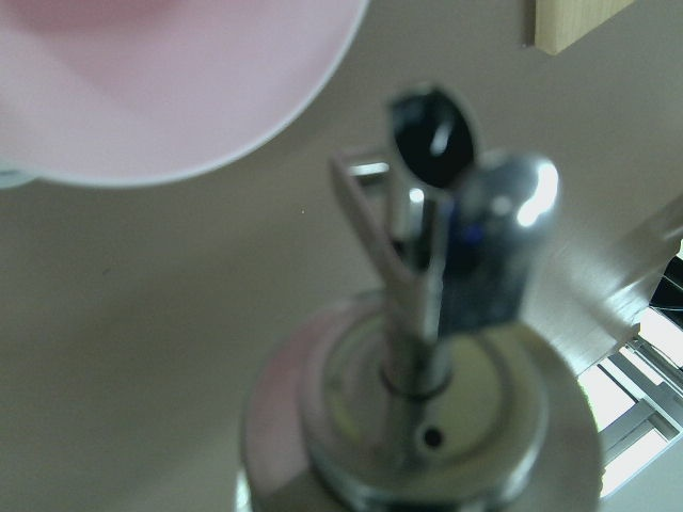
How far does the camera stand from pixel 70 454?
328 millimetres

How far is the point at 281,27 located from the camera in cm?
9.8

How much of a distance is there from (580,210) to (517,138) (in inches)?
7.50

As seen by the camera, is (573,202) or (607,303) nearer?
(573,202)

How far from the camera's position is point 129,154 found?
0.086 metres

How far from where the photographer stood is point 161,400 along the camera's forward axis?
0.342 m

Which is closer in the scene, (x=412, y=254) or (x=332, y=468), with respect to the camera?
(x=412, y=254)

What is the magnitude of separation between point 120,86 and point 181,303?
0.675ft

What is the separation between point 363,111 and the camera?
267 mm

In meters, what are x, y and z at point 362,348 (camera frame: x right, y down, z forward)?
(0.006, 0.028, 0.149)

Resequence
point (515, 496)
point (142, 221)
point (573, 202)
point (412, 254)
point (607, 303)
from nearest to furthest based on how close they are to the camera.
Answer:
1. point (412, 254)
2. point (515, 496)
3. point (142, 221)
4. point (573, 202)
5. point (607, 303)

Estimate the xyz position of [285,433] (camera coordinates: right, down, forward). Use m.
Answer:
(-0.017, 0.053, 0.145)

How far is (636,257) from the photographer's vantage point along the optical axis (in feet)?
2.384

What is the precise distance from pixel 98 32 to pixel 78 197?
0.122m

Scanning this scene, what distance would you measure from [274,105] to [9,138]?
1.72 inches

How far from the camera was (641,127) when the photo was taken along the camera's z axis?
0.457 metres

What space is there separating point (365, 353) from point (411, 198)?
2.40 inches

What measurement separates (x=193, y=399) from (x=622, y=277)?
0.678 metres

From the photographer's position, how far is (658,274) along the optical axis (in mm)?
873

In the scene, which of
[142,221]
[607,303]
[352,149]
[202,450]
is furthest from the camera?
[607,303]

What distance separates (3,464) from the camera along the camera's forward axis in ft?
0.982

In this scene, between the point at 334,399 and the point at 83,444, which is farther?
the point at 83,444

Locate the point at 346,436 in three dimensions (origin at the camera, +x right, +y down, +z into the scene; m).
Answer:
(0.001, 0.050, 0.135)
